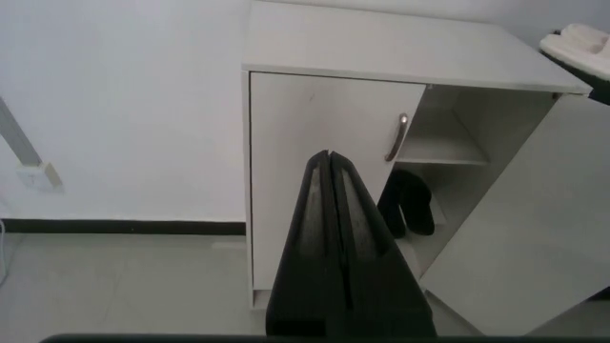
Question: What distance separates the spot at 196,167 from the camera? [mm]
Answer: 841 millimetres

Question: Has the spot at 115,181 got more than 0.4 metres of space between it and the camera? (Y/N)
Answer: Y

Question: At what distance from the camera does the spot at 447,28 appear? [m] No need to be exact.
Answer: 0.56 metres

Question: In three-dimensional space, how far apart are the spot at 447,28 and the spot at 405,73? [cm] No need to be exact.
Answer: 25 centimetres

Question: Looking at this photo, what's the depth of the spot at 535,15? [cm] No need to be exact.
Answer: 63 centimetres

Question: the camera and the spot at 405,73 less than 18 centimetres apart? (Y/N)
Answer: N

